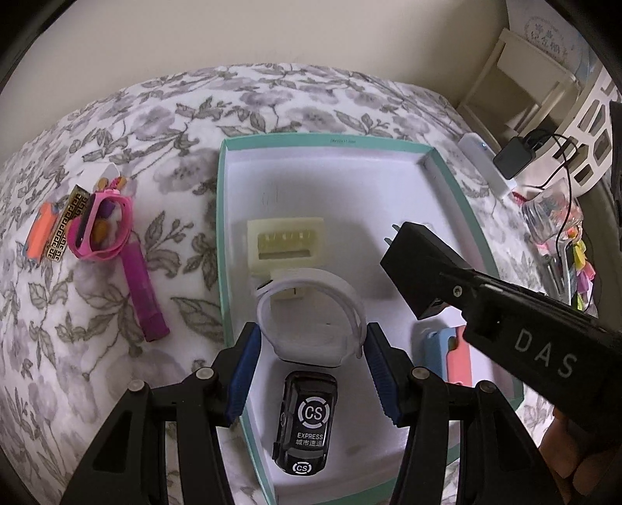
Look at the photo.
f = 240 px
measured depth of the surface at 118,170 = 0.184 m
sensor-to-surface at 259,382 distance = 0.141 m
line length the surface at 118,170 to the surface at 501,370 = 0.453 m
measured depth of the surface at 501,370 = 0.163 m
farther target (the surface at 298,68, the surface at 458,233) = the surface at 298,68
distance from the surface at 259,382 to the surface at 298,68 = 0.457 m
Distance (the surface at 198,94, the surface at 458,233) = 0.381 m
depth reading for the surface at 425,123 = 0.300 m
